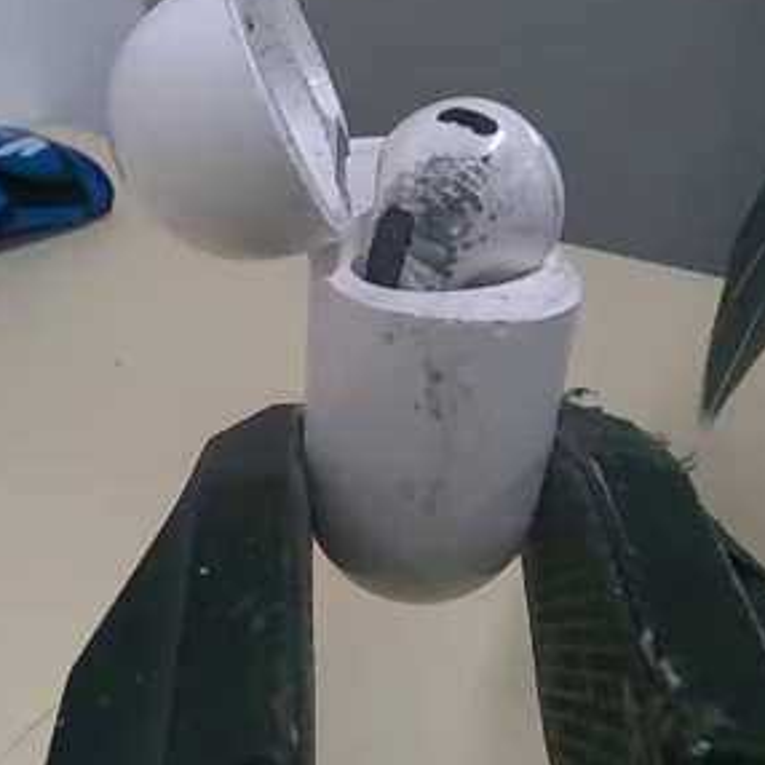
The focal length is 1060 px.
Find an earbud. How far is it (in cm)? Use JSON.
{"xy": [469, 212], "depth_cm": 7.5}
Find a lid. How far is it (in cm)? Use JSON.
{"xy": [226, 105], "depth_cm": 7.2}
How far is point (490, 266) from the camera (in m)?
0.076
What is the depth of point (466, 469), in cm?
7.8
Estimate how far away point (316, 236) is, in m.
0.077
